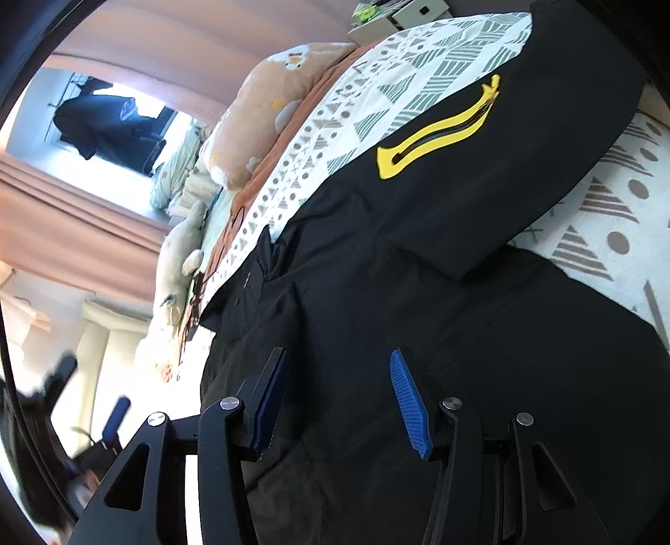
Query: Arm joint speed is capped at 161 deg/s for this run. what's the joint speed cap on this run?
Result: The joint speed cap is 161 deg/s.
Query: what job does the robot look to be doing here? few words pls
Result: Handling or folding clothing on a bed
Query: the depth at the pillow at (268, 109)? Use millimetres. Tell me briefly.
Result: About 653 millimeters from the camera.
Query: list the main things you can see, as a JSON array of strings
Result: ["black garment", "patterned bedding", "pink curtains", "plush toy", "pillow", "window", "hanging dark clothing", "gripper with blue pads"]
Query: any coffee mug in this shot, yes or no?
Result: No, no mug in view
